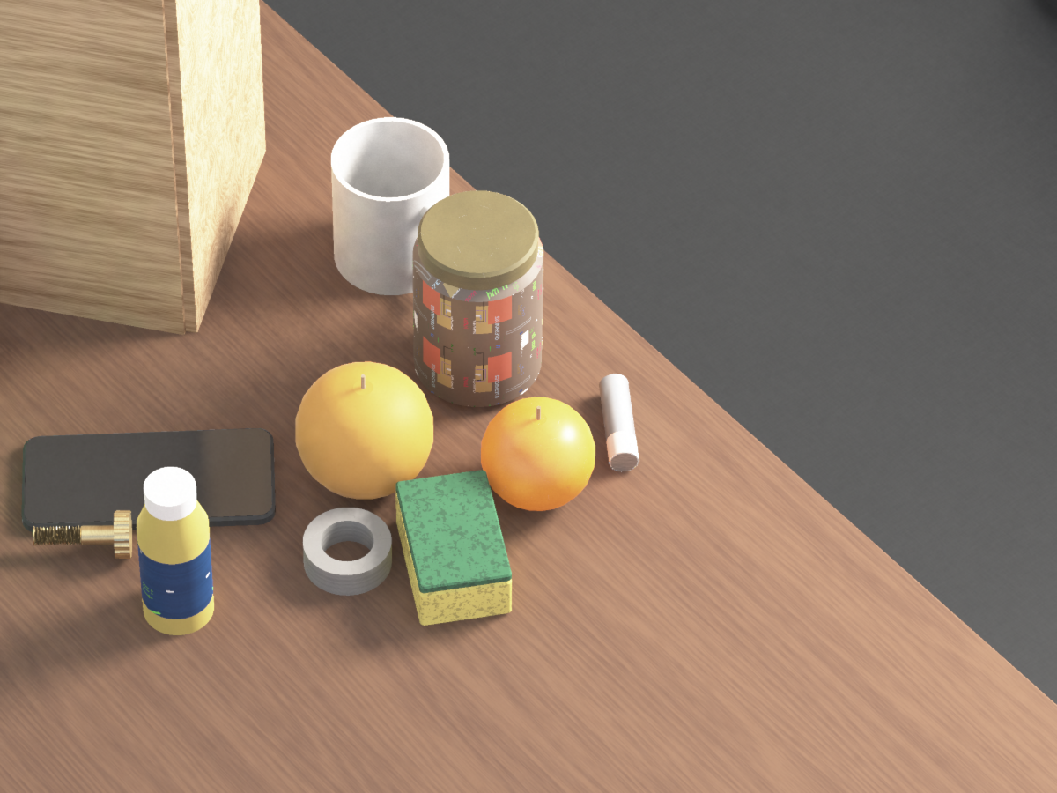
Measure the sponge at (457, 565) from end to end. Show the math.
Real size ≈ 9.1 cm
Edges: (437, 476), (470, 617)
Size in pixels = sqrt((470 - 437)^2 + (617 - 476)^2) = 145 px
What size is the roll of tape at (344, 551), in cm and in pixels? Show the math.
Real size ≈ 5.3 cm
Edges: (303, 551), (391, 551)
Size in pixels = 391 - 303 = 88 px
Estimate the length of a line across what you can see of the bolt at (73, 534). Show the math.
Real size ≈ 6.0 cm
Edges: (33, 534), (131, 534)
Size in pixels = 131 - 33 = 98 px
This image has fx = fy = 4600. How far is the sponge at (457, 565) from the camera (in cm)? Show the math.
Distance = focal length * real size / size in pixels = 4600 * 9.1 / 145 = 288.7 cm
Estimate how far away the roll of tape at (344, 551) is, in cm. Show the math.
Distance = focal length * real size / size in pixels = 4600 * 5.3 / 88 = 277.0 cm
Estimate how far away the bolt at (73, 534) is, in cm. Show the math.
Distance = focal length * real size / size in pixels = 4600 * 6.0 / 98 = 281.6 cm
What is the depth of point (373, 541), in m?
2.759
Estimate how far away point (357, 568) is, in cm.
273.7
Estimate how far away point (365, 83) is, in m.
3.961
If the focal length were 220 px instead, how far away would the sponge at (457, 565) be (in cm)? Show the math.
Distance = focal length * real size / size in pixels = 220 * 9.1 / 145 = 13.8 cm
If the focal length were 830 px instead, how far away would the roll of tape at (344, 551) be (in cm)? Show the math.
Distance = focal length * real size / size in pixels = 830 * 5.3 / 88 = 50.0 cm
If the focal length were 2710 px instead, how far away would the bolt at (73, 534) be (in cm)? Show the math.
Distance = focal length * real size / size in pixels = 2710 * 6.0 / 98 = 165.9 cm
